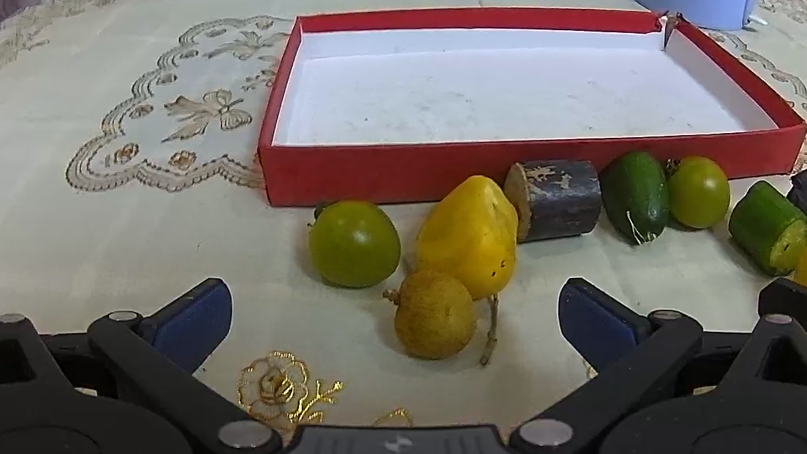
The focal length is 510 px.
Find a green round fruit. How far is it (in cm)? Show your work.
Pixel: (355, 244)
Opposite edges: (308, 244), (401, 244)
Size in the image = 401 - 308 = 93 px
Physical size: about 3.6 cm
Distance = focal length * physical size / size in the image = 510 * 3.6 / 93 = 19.7 cm
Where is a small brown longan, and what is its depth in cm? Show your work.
Pixel: (434, 314)
Opposite edges: (395, 313), (478, 316)
Size in the image = sqrt((478 - 395)^2 + (316 - 313)^2) = 83 px
Physical size: about 2.7 cm
Distance = focal length * physical size / size in the image = 510 * 2.7 / 83 = 16.6 cm
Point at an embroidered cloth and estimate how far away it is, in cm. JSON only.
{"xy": [59, 149], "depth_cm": 28.9}
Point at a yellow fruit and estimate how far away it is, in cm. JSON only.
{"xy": [470, 235], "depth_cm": 18.0}
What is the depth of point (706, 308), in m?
0.179
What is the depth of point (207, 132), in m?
0.302
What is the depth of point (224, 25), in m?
0.474
